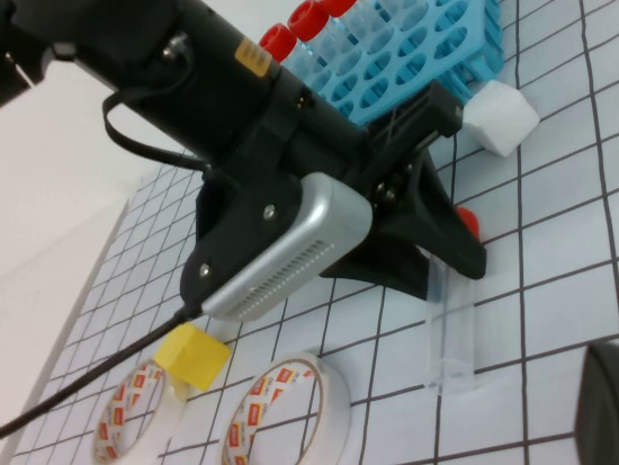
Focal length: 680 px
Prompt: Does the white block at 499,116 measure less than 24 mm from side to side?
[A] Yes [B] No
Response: [B]

